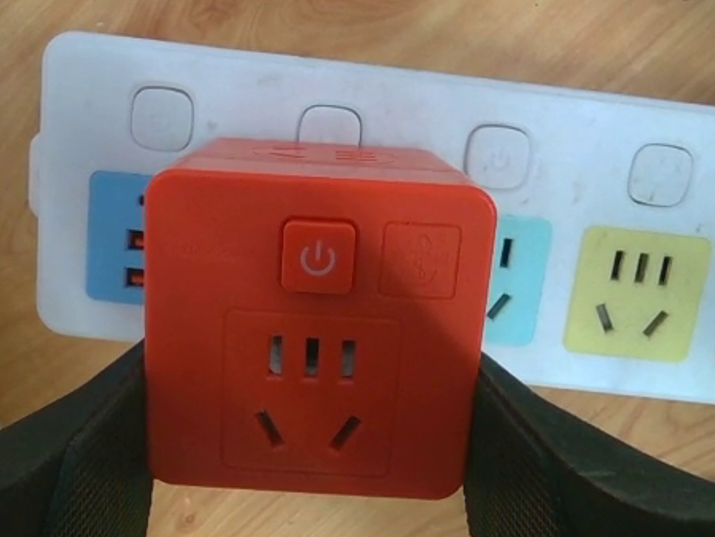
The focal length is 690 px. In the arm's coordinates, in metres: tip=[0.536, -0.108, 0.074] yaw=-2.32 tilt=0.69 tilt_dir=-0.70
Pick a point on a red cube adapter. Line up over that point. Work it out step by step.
Red cube adapter: pixel (314, 333)
Spot straight below the gripper: (313, 345)
Offset right in the picture: about 0.001 m
Offset up in the picture: about 0.012 m
Picture right, in the arm's axes = (cos(yaw), sin(yaw)) = (cos(-2.32), sin(-2.32)) = (-0.681, -0.732)
Picture up, in the arm's axes = (-sin(yaw), cos(yaw)) = (0.732, -0.681)
Move = offset right * picture right + offset up * picture up = 0.001 * (-0.681, -0.732) + 0.012 * (0.732, -0.681) = (0.008, -0.009) m
Target = tip + move = (0.536, -0.108) + (0.008, -0.009) = (0.544, -0.117) m
Distance to move = sqrt(0.008^2 + (-0.009)^2) = 0.012 m
Lined up already (within 0.02 m)? 0.012 < 0.02, so yes
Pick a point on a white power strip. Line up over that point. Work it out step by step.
White power strip: pixel (666, 164)
Spot straight below the gripper: (313, 345)
Offset right in the picture: about 0.086 m
Offset up in the picture: about 0.040 m
Picture right, in the arm's axes = (cos(yaw), sin(yaw)) = (cos(-2.32), sin(-2.32)) = (-0.681, -0.732)
Picture up, in the arm's axes = (-sin(yaw), cos(yaw)) = (0.732, -0.681)
Move = offset right * picture right + offset up * picture up = 0.086 * (-0.681, -0.732) + 0.040 * (0.732, -0.681) = (-0.029, -0.090) m
Target = tip + move = (0.536, -0.108) + (-0.029, -0.090) = (0.507, -0.198) m
Distance to move = sqrt((-0.029)^2 + (-0.090)^2) = 0.095 m
Lined up already (within 0.02 m)? 0.095 >= 0.02, so no
